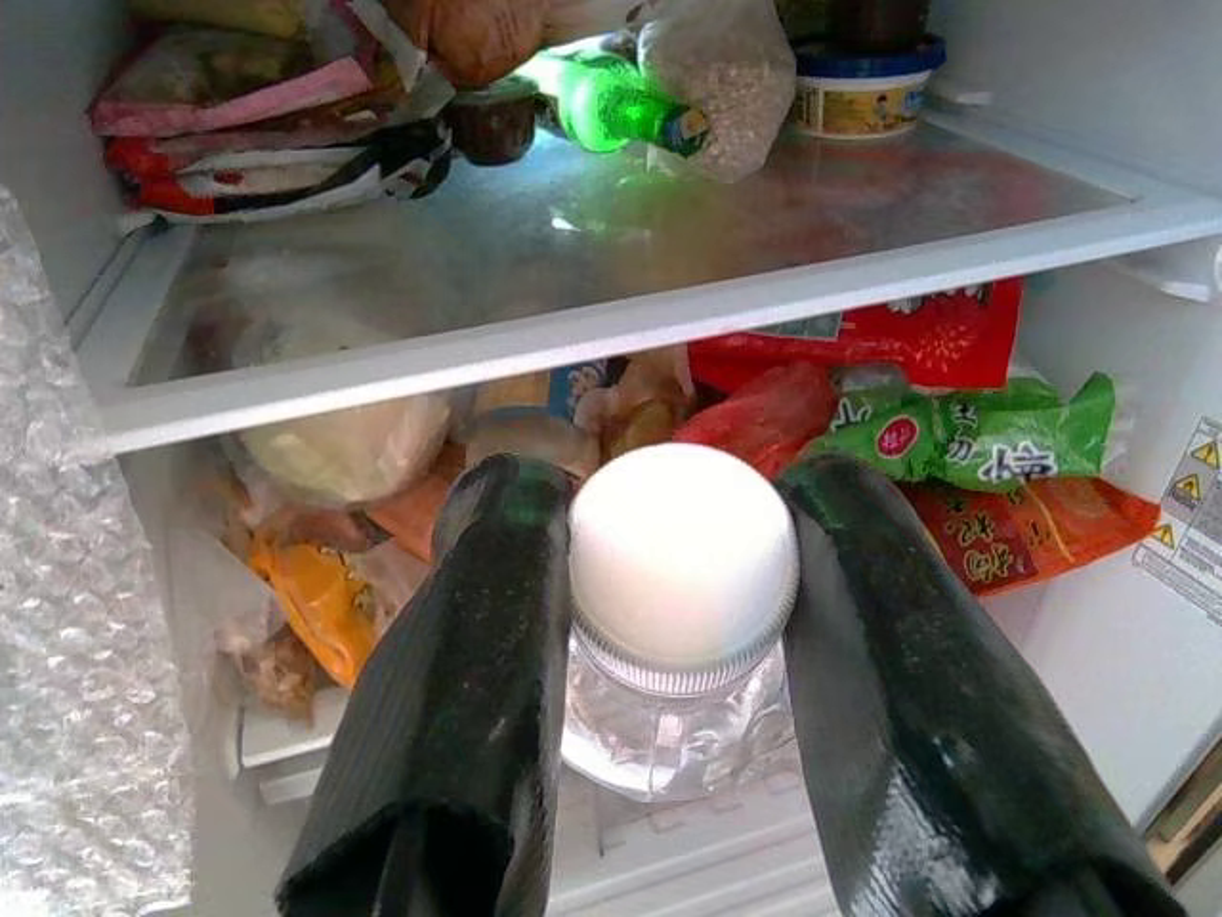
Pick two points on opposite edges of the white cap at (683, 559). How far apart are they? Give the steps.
True size ≈ 3.0 cm
Opposite edges: (683, 444), (683, 694)
Size in the image = 694 − 444 = 250 px
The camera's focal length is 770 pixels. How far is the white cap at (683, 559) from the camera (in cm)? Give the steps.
Distance = focal length × true size ÷ size in the image = 770 × 3.0 ÷ 250 = 9.2 cm
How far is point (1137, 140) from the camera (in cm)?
41.5
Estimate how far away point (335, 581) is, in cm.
41.3
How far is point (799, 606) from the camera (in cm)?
8.8
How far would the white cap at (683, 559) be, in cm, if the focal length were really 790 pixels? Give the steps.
Distance = focal length × true size ÷ size in the image = 790 × 3.0 ÷ 250 = 9.5 cm
